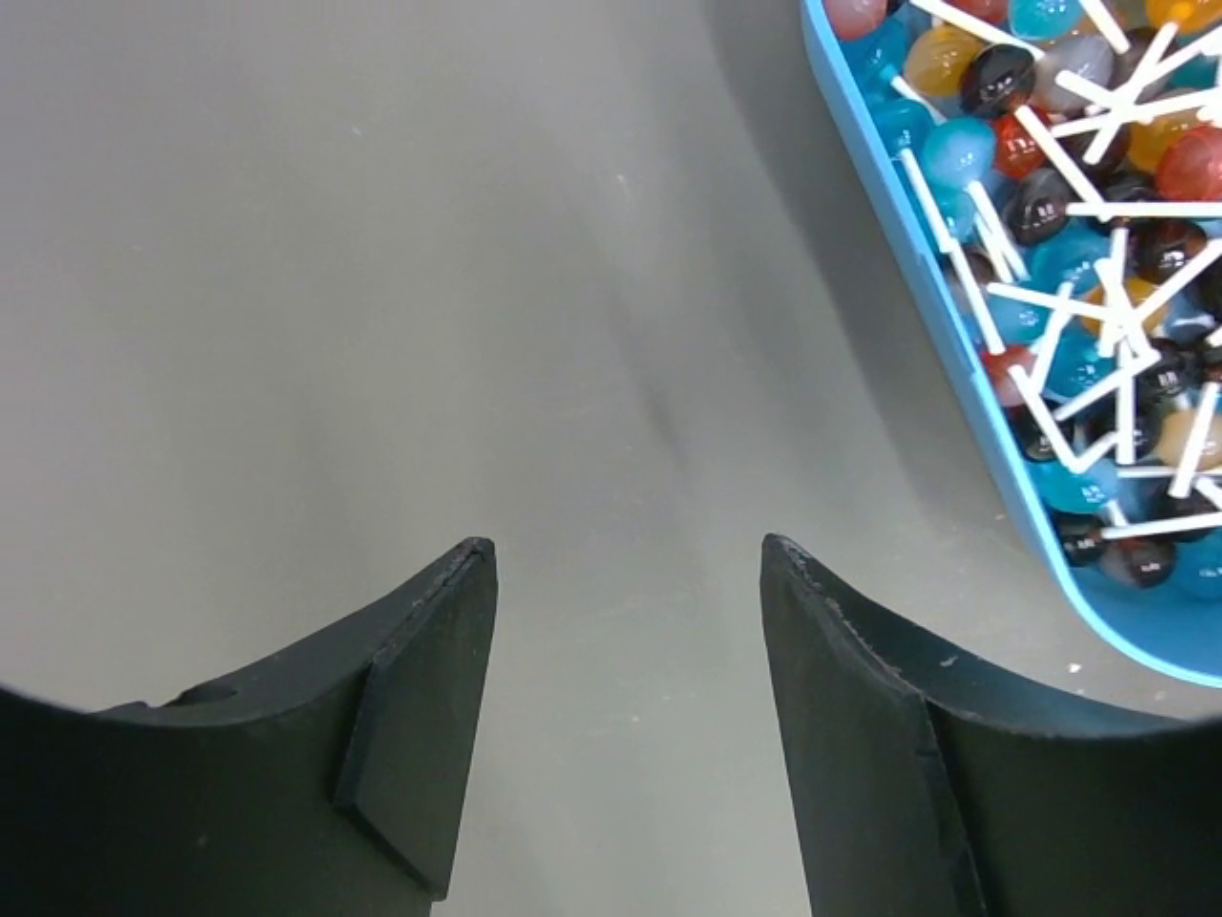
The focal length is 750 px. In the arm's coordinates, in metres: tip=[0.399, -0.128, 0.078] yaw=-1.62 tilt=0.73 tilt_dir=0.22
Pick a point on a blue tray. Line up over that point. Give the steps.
Blue tray: pixel (1165, 629)
Spot straight below the gripper: (678, 492)
Offset right in the picture ~ 0.111 m
Offset up in the picture ~ -0.019 m
Picture right, in the arm's axes = (cos(yaw), sin(yaw)) = (cos(-1.62), sin(-1.62)) = (-0.049, -0.999)
Picture up, in the arm's axes = (-sin(yaw), cos(yaw)) = (0.999, -0.049)
Move = offset right * picture right + offset up * picture up = 0.111 * (-0.049, -0.999) + (-0.019) * (0.999, -0.049) = (-0.024, -0.110) m
Goal = tip + move = (0.399, -0.128) + (-0.024, -0.110) = (0.375, -0.238) m
Length of the move = sqrt((-0.024)**2 + (-0.110)**2) = 0.113 m
Lined up to begin with (within 0.02 m)? 0.113 >= 0.02, so no
